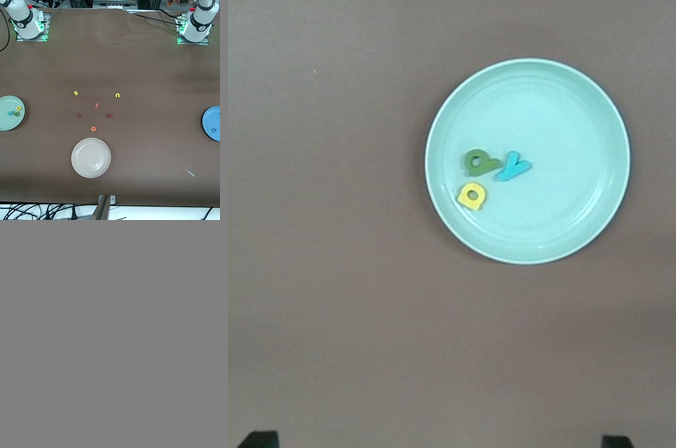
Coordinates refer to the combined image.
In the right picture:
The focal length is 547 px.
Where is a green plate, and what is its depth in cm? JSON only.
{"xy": [569, 176], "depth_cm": 55.4}
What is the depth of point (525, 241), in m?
0.565
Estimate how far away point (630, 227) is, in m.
0.572
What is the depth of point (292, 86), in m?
0.537
